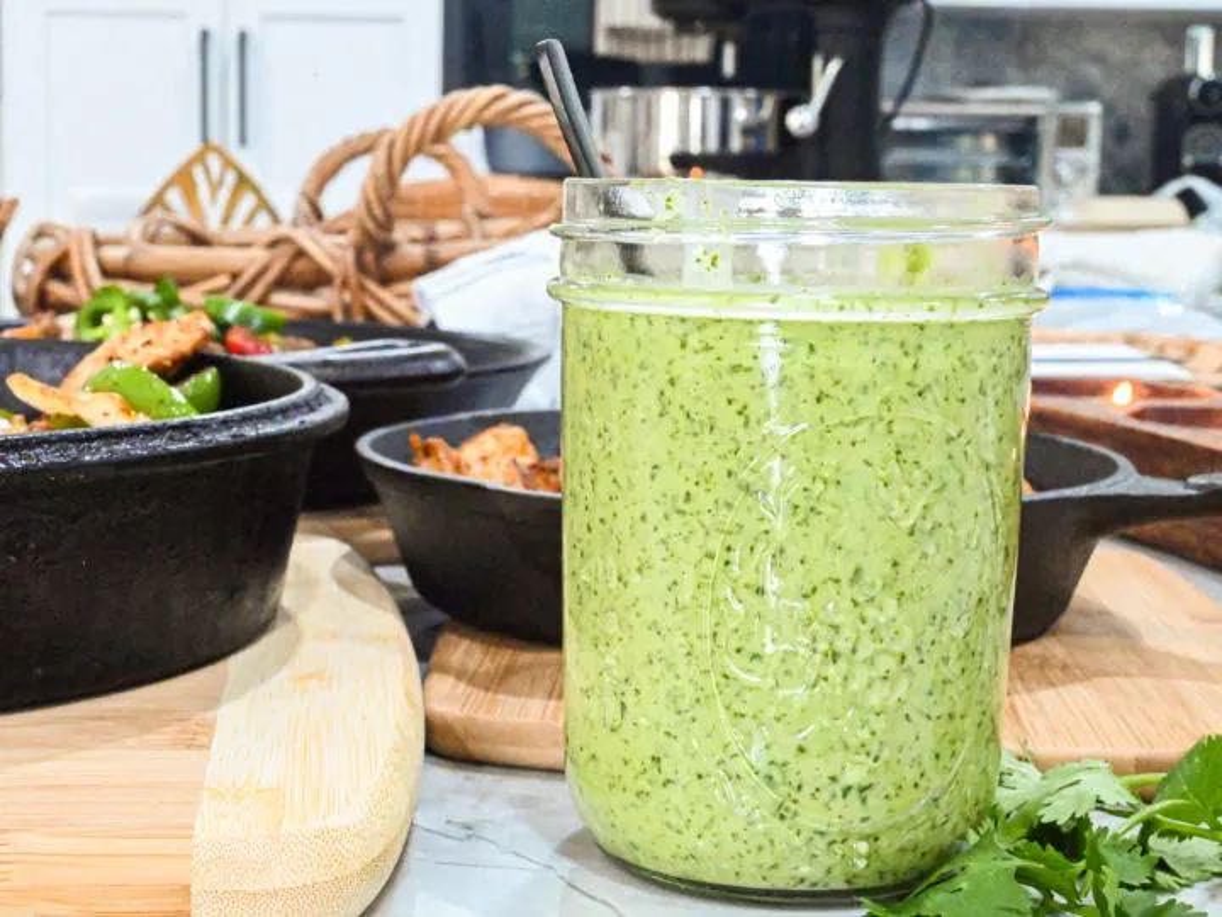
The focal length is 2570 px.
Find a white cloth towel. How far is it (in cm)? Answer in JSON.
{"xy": [504, 303], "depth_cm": 81.6}
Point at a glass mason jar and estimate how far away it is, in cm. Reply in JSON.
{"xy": [791, 522], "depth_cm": 46.3}
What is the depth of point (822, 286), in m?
0.460
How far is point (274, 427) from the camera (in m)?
0.553
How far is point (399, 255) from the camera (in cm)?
88.6
